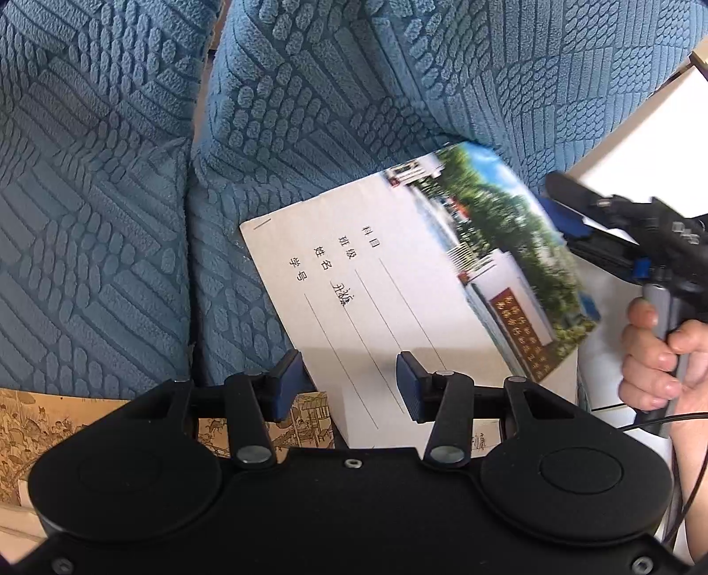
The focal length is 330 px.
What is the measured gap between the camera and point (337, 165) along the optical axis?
223mm

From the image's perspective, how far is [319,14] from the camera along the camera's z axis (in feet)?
0.399

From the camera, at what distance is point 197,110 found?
0.537ft

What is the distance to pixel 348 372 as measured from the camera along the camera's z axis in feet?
0.556

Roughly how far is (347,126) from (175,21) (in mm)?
128

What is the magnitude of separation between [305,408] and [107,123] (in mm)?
205

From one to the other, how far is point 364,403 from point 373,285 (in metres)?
0.068

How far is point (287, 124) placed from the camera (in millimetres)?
180

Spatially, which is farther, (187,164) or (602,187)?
(602,187)

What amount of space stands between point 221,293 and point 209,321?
1.6 centimetres

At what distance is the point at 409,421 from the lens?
167mm

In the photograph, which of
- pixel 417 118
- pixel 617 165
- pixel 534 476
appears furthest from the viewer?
pixel 617 165

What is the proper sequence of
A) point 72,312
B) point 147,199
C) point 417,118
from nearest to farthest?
point 72,312, point 147,199, point 417,118

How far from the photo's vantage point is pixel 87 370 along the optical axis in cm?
11.2

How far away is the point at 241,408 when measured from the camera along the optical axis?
0.254ft

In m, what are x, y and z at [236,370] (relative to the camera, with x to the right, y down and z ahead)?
(-0.057, 0.045, 0.152)

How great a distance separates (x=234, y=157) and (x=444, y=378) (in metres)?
0.166

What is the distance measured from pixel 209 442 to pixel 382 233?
15.6 centimetres

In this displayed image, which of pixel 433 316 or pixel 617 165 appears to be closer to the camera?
pixel 433 316

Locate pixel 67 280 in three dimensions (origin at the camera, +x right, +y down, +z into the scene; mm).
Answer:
(-144, 1, 121)

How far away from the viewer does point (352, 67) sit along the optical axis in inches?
6.27

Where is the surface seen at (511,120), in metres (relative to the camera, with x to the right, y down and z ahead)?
(0.133, -0.132, 0.231)
